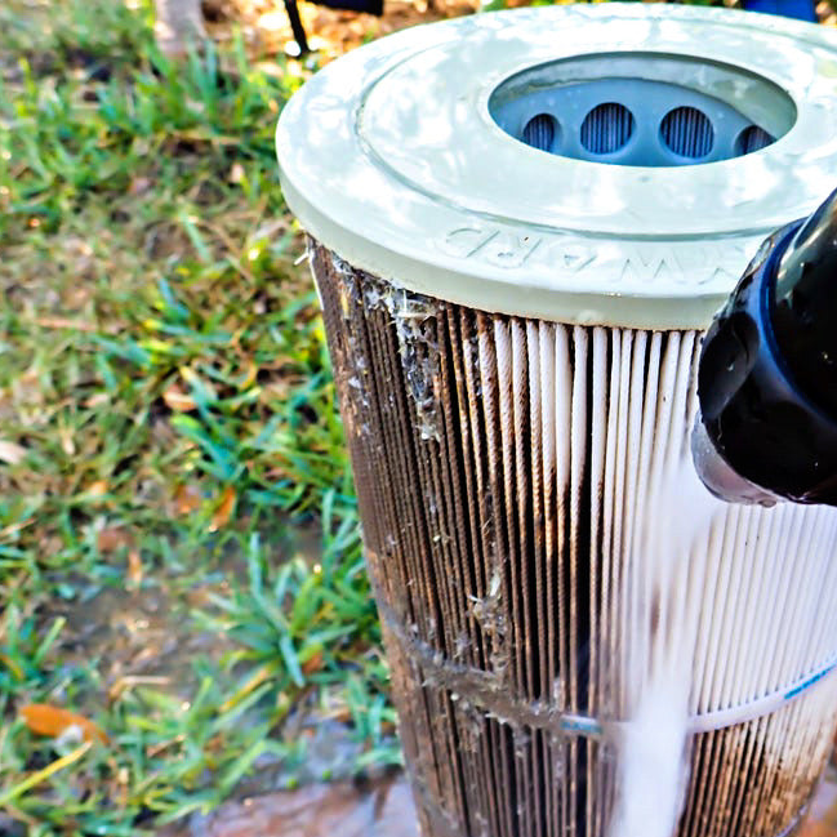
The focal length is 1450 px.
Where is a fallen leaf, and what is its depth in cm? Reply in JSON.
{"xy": [58, 721], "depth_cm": 78.5}
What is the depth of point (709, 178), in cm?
45.5
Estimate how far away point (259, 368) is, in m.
0.962
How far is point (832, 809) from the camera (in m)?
0.763
